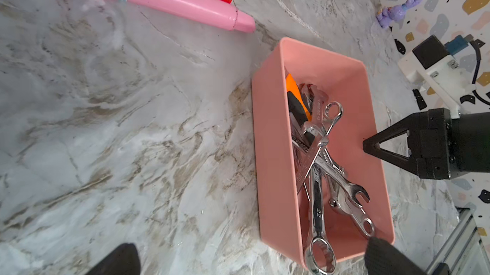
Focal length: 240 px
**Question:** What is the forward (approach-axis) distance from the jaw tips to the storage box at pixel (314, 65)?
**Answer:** Approx. 26.1 cm.

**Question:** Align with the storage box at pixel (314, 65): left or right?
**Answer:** Easy: right.

